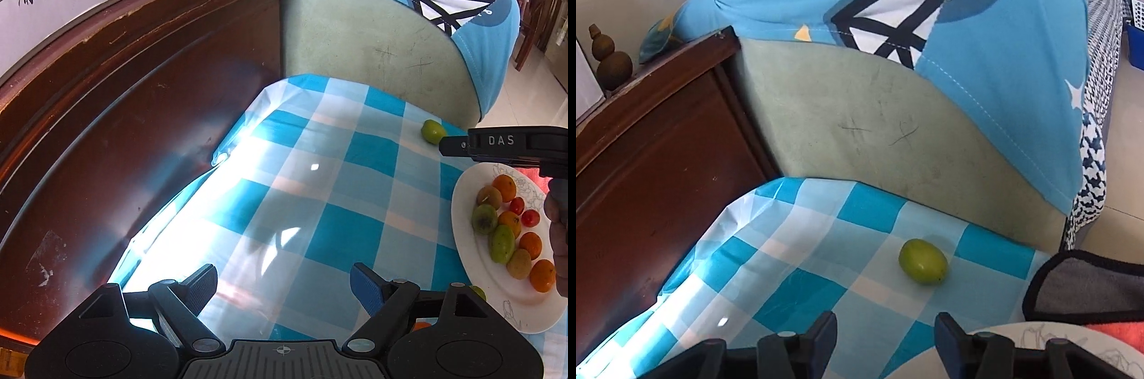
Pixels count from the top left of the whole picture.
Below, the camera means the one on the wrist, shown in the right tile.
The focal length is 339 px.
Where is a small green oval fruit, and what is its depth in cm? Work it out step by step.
Pixel: (924, 267)
Opposite edges: (900, 251), (946, 274)
Apparent size = √((946 - 900)² + (274 - 251)²) = 51 px
True size ≈ 3.6 cm
Distance from the camera = focal length · true size / apparent size = 339 · 3.6 / 51 = 23.9 cm
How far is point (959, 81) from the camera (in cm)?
17.6
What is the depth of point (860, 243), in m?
0.27
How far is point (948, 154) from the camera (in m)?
0.23
